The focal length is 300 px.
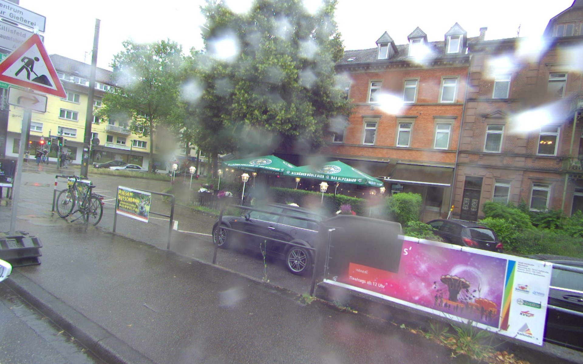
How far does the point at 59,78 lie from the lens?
4.19m

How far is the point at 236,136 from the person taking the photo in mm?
18847

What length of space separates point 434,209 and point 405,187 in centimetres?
268

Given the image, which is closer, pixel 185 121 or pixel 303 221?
pixel 303 221

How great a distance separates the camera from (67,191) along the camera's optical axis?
762 cm

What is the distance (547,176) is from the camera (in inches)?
774

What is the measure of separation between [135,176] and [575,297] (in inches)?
1482

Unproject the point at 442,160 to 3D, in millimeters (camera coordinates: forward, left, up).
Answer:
(22694, -11322, 2143)

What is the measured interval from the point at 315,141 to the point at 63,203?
53.4 feet

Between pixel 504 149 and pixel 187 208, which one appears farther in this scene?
pixel 504 149

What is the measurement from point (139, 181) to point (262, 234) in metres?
26.8

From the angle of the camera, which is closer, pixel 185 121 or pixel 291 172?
pixel 291 172

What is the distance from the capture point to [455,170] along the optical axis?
72.8ft

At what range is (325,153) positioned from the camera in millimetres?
27256

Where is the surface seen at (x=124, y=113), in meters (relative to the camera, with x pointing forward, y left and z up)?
(33.14, 18.67, 8.13)

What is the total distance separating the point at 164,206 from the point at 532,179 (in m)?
23.2

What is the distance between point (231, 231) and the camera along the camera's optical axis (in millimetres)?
7676

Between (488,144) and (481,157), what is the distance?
1335 mm

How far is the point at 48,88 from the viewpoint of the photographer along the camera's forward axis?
409 centimetres

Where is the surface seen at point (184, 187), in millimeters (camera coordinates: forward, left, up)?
(17747, 6427, 186)

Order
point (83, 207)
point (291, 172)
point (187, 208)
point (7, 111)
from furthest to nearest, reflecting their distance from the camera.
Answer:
point (187, 208) > point (291, 172) > point (7, 111) > point (83, 207)

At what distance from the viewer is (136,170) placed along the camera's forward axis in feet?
122

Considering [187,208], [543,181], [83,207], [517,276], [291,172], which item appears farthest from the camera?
[543,181]
